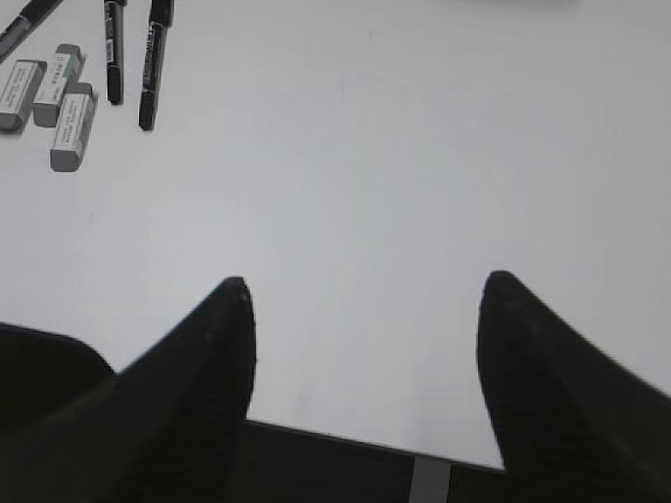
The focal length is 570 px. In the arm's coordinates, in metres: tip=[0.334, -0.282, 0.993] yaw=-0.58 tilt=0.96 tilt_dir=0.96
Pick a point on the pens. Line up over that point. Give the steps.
Pens: pixel (115, 38)
Spot straight below the gripper: (347, 455)
Offset right in the image ~ -0.169 m
Offset up in the image ~ 0.276 m
Image right, in the arm's axes = (cos(yaw), sin(yaw)) = (cos(-0.58), sin(-0.58)) = (0.836, -0.548)
Image up, in the arm's axes = (-sin(yaw), cos(yaw)) = (0.548, 0.836)
Move = offset right * image right + offset up * image up = -0.169 * (0.836, -0.548) + 0.276 * (0.548, 0.836) = (0.010, 0.323) m
Target = tip + move = (0.334, -0.282) + (0.010, 0.323) = (0.344, 0.041) m
Length of the move = sqrt(0.010**2 + 0.323**2) = 0.323 m
Already lined up (within 0.02 m)? 0.323 >= 0.02, so no
